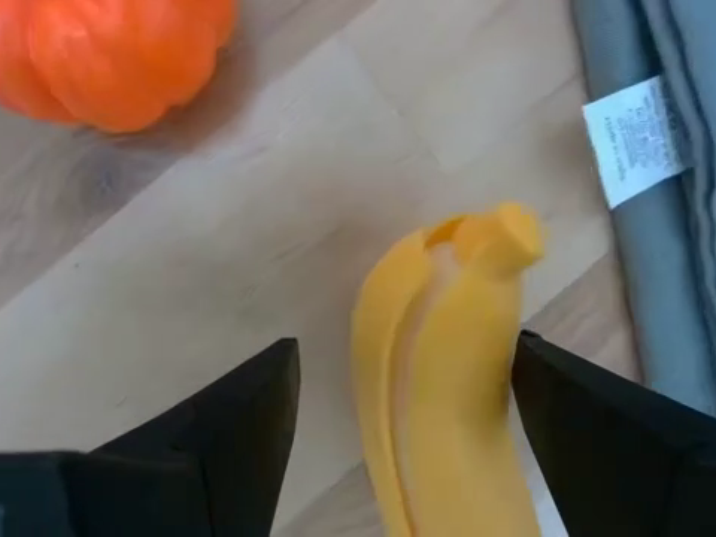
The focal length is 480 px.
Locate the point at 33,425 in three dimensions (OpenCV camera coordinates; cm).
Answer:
(-7.8, 3.8, 11.5)

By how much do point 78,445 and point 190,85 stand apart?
90 mm

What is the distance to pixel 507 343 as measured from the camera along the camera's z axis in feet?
0.316

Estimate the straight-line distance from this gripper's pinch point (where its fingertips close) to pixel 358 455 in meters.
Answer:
0.036

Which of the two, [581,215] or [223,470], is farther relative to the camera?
[581,215]

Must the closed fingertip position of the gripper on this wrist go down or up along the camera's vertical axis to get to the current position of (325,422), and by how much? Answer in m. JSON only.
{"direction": "down", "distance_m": 0.020}

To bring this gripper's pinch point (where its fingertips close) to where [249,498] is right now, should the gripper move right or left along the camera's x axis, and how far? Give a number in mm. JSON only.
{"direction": "left", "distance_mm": 27}

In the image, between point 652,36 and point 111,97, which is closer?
point 111,97

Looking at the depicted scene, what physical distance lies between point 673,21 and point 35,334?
0.545 feet

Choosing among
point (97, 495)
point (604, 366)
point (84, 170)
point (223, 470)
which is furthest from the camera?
point (604, 366)

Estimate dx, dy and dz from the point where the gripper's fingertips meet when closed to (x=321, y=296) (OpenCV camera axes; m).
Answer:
(-0.019, -0.013, 0.011)

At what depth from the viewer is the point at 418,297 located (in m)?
0.091

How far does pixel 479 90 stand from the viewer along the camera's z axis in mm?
119

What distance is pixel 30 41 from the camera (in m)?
0.073

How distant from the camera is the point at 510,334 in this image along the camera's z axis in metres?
0.096

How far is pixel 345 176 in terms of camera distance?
4.62 inches

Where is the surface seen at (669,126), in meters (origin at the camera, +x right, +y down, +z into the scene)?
(0.077, -0.035, 0.119)

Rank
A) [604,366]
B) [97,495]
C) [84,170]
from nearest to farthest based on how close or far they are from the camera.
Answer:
[97,495] < [84,170] < [604,366]

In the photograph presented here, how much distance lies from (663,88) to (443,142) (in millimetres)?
55

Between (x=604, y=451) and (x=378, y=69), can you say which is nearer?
(x=604, y=451)

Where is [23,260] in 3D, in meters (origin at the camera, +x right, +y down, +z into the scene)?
(-0.076, -0.002, 0.110)

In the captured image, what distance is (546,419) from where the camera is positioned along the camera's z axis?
0.089 meters

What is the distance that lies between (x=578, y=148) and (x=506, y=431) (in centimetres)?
7.4

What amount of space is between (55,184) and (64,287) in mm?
24

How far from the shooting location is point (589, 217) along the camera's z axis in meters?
0.127

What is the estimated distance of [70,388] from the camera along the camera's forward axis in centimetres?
11.5

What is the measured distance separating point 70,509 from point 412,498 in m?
0.071
